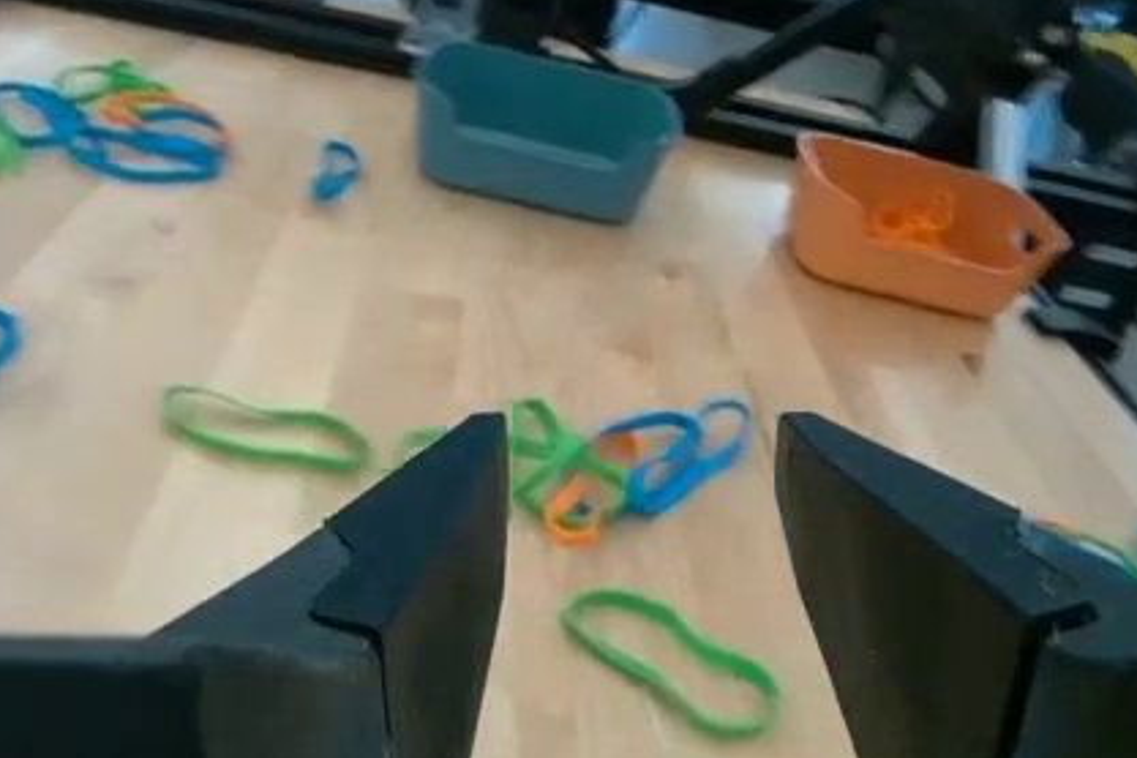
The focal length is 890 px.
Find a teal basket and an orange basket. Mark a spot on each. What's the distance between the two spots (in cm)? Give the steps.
Teal basket: pixel (497, 102), depth ≈ 58.0 cm
Orange basket: pixel (977, 233), depth ≈ 58.1 cm
Offset across the image ≈ 32.8 cm
Depth offset = 58.1 − 58.0 = 0.1 cm
Total distance = √(offset across the image² + depth offset²) = √(32.8² + 0.1²) = 32.8 cm
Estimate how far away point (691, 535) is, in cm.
33.4
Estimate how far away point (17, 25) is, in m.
0.574
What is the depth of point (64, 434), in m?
0.304
